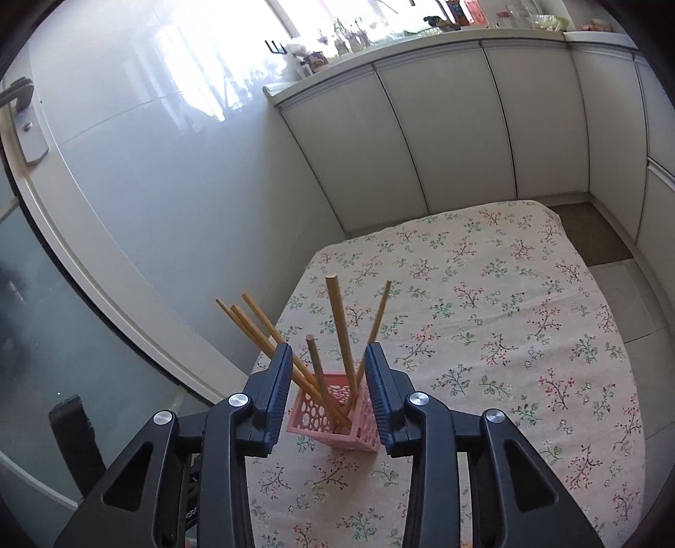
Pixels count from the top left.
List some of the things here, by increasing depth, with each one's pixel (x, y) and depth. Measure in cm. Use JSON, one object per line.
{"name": "wooden chopstick", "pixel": [333, 286], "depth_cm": 17.2}
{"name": "wooden chopstick", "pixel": [237, 315], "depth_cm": 24.5}
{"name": "pink plastic basket", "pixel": [307, 418], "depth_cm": 27.1}
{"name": "white cabinet", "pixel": [445, 101], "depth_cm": 66.4}
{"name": "white cabinet", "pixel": [346, 127], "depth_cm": 84.0}

